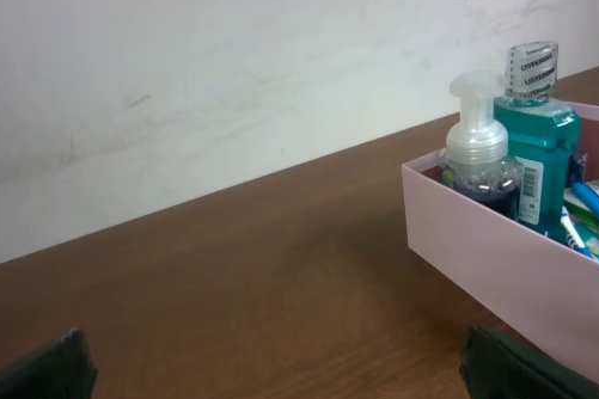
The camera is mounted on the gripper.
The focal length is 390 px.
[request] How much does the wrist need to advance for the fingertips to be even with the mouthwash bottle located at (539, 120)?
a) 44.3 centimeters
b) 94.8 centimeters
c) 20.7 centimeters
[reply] c) 20.7 centimeters
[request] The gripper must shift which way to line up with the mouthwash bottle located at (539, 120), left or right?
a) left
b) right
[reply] b) right
